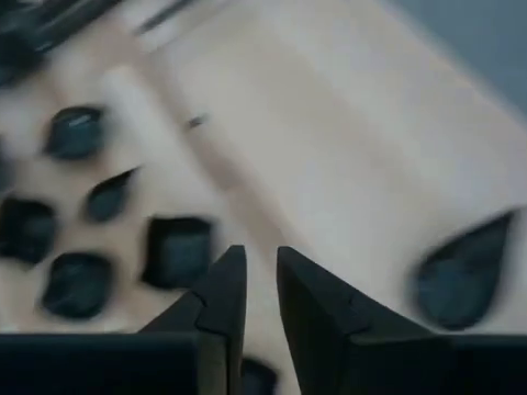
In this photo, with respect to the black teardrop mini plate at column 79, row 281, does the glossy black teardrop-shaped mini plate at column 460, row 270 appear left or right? right
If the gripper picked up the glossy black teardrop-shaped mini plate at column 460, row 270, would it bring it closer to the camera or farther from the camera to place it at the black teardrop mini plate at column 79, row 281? farther
